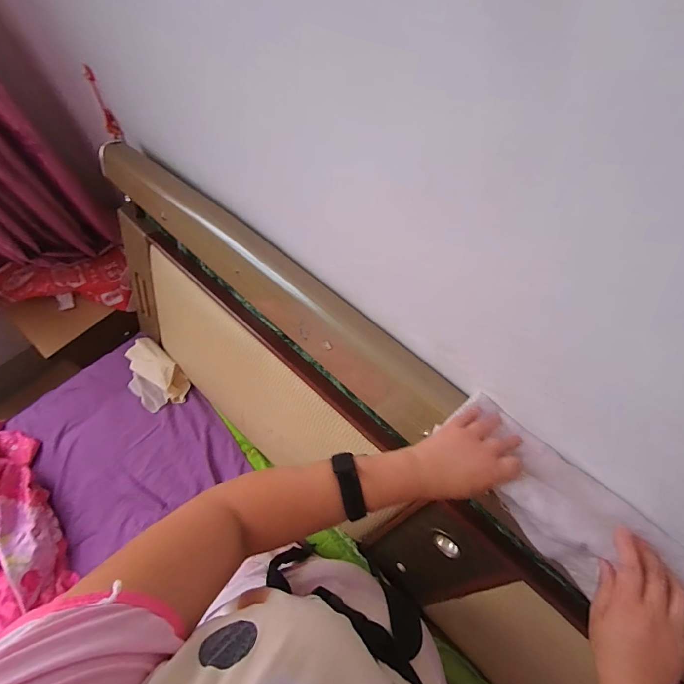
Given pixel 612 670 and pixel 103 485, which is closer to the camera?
pixel 612 670

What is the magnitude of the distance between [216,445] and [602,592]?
817 millimetres

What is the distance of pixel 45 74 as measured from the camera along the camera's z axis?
0.903 m

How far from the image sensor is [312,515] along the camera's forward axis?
0.368 meters

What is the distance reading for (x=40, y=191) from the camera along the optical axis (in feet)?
3.377

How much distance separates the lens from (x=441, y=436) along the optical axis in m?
0.417

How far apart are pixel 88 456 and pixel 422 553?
834mm

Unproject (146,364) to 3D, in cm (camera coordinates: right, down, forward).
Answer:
(-51.7, 6.1, 99.7)

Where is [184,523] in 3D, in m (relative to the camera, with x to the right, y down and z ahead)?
(-0.134, 0.156, 0.318)

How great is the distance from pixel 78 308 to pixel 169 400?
20.50 inches

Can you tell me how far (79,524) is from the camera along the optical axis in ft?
2.856

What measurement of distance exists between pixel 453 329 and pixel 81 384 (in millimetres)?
1009

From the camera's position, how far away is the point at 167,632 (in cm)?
22.3

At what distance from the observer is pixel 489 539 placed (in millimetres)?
587

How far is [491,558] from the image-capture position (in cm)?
59.8

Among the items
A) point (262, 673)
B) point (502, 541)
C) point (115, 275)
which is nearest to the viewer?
point (262, 673)

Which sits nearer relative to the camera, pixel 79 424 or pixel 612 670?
pixel 612 670

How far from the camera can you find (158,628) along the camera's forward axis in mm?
221

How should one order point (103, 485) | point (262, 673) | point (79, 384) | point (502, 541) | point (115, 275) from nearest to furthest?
1. point (262, 673)
2. point (502, 541)
3. point (103, 485)
4. point (79, 384)
5. point (115, 275)

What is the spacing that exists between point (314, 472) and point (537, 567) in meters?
0.407

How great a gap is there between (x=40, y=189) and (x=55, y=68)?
0.993 ft

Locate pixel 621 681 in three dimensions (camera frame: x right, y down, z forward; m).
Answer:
(0.260, 0.316, 0.336)

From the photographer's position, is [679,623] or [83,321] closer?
[679,623]
